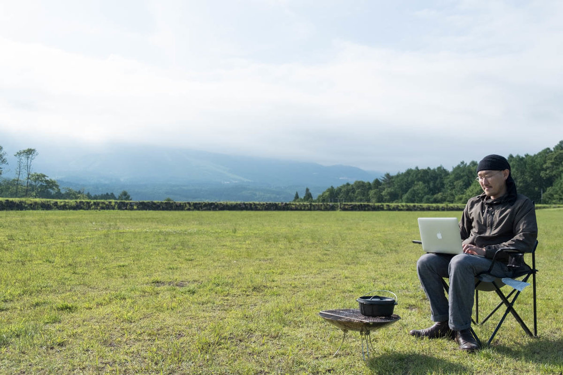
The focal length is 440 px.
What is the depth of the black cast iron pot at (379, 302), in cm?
425.0
